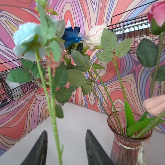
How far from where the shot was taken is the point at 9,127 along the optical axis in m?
0.49

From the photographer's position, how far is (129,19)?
0.46 meters

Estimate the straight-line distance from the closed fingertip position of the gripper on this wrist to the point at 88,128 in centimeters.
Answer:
49.5

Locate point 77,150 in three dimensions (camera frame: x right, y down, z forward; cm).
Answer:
(-2.6, 29.5, 43.2)

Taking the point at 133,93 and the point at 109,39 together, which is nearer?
the point at 109,39

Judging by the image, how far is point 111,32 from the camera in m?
0.28

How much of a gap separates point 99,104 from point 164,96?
0.51 m

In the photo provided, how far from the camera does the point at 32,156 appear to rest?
0.188 feet

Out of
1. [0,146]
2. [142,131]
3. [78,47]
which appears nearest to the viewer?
[142,131]

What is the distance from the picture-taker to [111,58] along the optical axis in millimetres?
292

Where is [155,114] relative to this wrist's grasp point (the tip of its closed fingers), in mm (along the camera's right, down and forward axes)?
(154, 7, 111)

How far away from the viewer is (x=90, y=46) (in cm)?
31.2

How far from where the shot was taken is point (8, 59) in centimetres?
45.6

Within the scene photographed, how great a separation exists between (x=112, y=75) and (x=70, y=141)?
0.41 metres

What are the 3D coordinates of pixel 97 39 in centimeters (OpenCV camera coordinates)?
(4.3, -12.3, 29.5)

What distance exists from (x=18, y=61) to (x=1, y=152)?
51.5cm

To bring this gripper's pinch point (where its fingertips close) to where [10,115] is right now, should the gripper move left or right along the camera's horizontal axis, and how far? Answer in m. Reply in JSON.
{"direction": "left", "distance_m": 0.421}

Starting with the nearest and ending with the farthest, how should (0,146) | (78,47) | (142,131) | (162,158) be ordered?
(142,131)
(78,47)
(162,158)
(0,146)

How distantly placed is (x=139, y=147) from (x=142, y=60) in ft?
0.67

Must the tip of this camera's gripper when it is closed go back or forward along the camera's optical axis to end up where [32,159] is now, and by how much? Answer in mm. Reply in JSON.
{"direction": "back", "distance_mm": 37}

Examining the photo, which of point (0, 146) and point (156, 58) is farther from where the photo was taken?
point (0, 146)

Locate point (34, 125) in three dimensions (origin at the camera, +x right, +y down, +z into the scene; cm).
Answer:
(-35.9, 30.0, 63.0)

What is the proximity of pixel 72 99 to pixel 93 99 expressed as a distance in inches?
8.22

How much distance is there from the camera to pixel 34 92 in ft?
2.01

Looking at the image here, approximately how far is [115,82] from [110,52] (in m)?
0.32

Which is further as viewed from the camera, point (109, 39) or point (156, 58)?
point (109, 39)

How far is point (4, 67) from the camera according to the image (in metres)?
0.44
